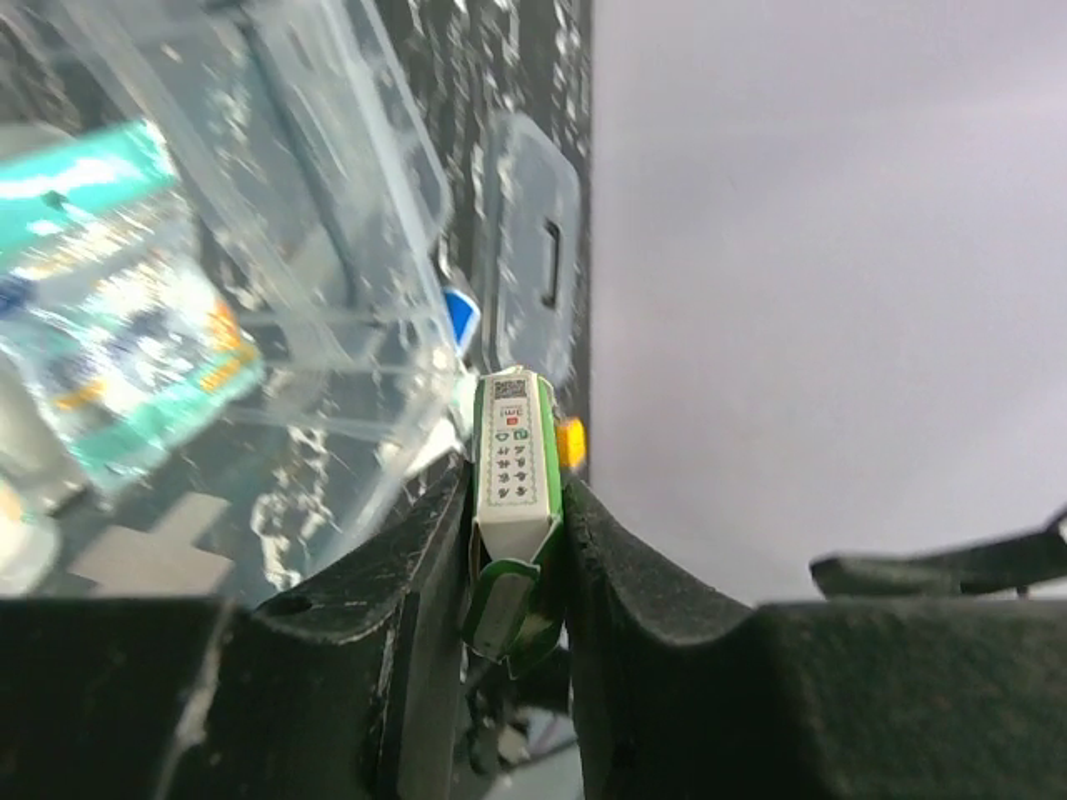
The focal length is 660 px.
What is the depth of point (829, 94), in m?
0.702
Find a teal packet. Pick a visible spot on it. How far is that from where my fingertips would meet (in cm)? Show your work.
Where the fingertips would meet: pixel (513, 487), depth ≈ 14.9 cm
Teal packet: pixel (130, 354), depth ≈ 20.6 cm
Ahead = object depth − fingertip depth = 20.6 − 14.9 = 5.7 cm
Right of the fingertips ≈ -12.3 cm
Down from the fingertips ≈ -3.5 cm
Total distance = √(ahead² + right² + down²) = √(5.7² + (-12.3)² + (-3.5)²) = 14.0 cm
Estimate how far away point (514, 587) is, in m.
0.118
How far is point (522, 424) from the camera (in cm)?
14.3
